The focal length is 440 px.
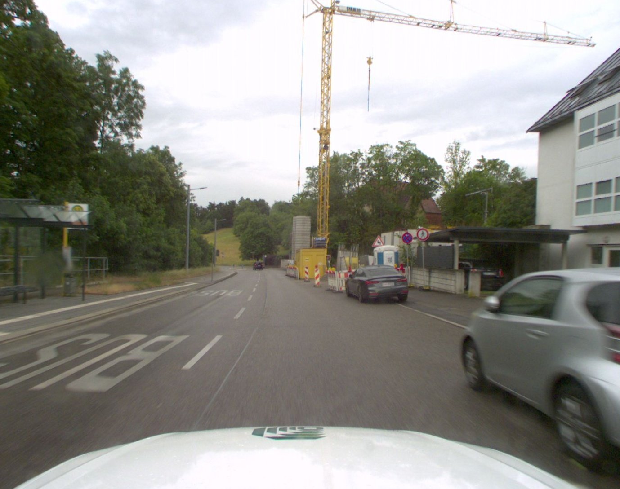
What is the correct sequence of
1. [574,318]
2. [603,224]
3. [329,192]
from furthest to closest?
1. [329,192]
2. [603,224]
3. [574,318]

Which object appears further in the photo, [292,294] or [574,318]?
[292,294]

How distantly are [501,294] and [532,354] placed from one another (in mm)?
1013

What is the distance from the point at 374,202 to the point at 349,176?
8.99m

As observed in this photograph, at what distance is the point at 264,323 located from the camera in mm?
10953

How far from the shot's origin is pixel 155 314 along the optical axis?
41.0 ft

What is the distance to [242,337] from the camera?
8709 millimetres

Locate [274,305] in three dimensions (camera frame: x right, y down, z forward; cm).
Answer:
(-136, 218, 1548)

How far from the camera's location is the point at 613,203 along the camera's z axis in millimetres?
18108

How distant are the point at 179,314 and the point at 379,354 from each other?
7.18 meters

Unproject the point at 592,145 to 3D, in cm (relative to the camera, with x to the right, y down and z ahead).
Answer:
(1181, -409, 1941)

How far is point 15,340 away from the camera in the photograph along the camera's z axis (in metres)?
7.36

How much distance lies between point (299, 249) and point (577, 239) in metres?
25.4

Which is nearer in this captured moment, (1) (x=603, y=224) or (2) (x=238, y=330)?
(2) (x=238, y=330)

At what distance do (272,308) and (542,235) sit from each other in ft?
42.8

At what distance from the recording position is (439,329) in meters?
10.0

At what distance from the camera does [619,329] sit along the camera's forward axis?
3251mm

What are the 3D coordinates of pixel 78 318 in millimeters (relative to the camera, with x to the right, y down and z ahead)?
(-5472, 1715, 9822)

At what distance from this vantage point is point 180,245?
44.3m

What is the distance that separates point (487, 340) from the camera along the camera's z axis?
4884 mm

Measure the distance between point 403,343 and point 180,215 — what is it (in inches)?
1938

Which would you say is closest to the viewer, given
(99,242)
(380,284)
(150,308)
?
(150,308)

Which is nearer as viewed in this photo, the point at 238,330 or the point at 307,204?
the point at 238,330
